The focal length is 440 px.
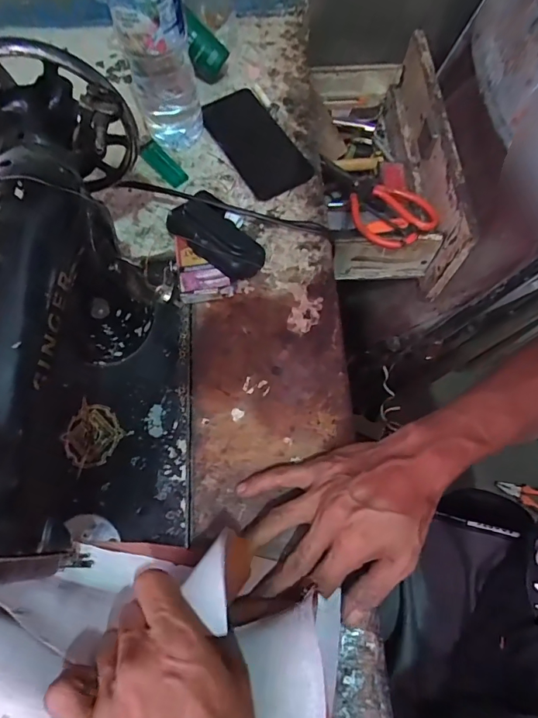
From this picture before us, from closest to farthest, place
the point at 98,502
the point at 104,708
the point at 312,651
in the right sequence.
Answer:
1. the point at 104,708
2. the point at 312,651
3. the point at 98,502

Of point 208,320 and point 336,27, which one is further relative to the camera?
point 336,27

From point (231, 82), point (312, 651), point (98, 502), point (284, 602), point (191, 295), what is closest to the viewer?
point (312, 651)

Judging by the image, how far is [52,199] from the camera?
0.961 feet

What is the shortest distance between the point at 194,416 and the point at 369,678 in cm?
25.2

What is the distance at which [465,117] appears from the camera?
2.479 feet

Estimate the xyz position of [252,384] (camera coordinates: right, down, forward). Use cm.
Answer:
(-1.6, 2.5, 42.3)

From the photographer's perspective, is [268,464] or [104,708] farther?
[268,464]

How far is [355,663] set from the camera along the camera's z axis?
1.107ft

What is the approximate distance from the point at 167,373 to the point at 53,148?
20.8 cm

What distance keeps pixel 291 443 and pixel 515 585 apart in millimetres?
286

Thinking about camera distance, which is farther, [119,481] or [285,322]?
[285,322]

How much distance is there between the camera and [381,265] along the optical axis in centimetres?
60.0

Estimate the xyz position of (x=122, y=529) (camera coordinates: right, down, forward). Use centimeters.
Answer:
(-12.5, 14.5, 37.6)

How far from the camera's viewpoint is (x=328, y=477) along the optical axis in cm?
35.8

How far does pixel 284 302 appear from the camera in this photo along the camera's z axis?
45.1 cm

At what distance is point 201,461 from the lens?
399 mm

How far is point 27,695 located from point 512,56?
0.681 meters

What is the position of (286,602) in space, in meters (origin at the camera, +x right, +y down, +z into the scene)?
(0.013, 0.182, 0.329)

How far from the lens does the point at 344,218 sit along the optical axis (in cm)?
61.9

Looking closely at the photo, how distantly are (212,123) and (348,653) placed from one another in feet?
1.803

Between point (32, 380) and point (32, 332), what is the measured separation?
1.16 inches

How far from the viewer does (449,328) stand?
1.942 feet
